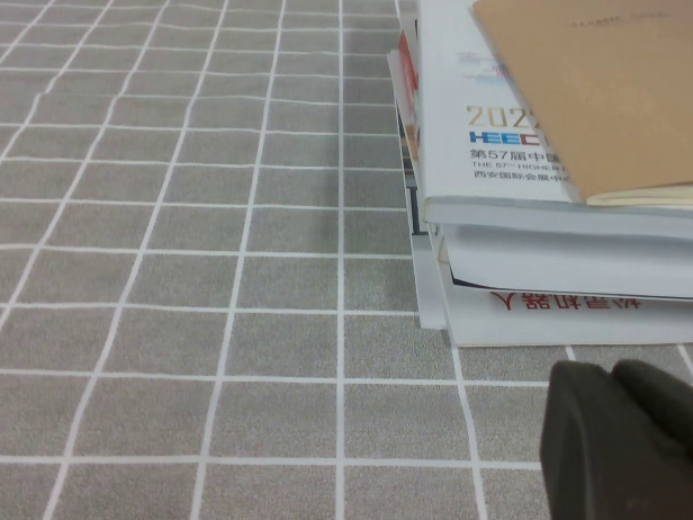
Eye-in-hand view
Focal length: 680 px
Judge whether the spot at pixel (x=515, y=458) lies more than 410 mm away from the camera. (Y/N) N
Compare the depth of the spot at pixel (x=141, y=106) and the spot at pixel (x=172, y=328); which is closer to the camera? the spot at pixel (x=172, y=328)
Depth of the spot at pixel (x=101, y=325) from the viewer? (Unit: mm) ~305 mm
